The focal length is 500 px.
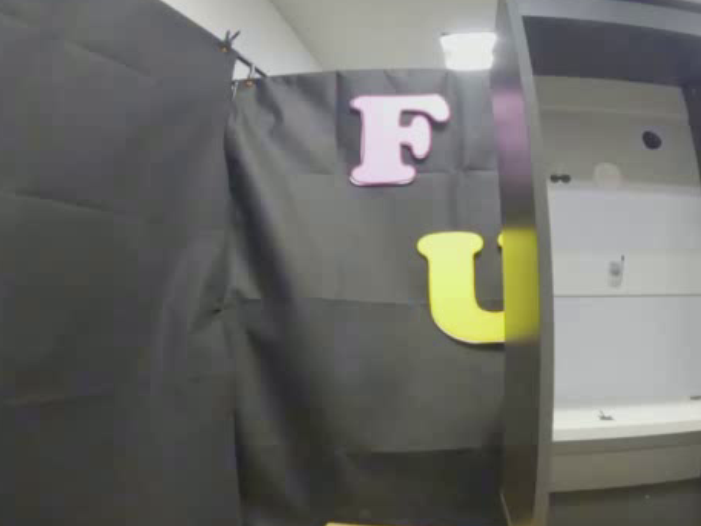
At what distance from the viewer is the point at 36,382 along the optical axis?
64.2 cm

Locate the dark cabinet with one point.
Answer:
[529, 293]

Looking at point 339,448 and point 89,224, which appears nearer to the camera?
point 89,224

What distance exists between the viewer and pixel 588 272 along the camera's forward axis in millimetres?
703

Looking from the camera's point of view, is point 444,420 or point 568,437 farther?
point 444,420

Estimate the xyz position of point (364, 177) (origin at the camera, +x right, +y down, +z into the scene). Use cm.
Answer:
(3.4, -25.6, 126.5)

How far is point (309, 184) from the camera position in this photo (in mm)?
1236

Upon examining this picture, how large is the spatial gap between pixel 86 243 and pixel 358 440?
0.721m

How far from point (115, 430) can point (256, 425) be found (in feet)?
1.192

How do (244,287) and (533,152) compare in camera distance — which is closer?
(533,152)

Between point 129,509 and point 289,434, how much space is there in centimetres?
41.8

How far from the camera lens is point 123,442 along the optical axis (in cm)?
76.2

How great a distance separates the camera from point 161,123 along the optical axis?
1.063m

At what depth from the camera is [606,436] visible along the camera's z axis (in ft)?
1.425

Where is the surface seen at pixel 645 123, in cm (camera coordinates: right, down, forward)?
(51.0, -29.8, 72.3)

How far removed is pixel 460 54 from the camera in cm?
295.6

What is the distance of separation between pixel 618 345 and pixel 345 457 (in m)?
0.637

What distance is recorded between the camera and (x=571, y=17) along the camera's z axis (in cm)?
51.9
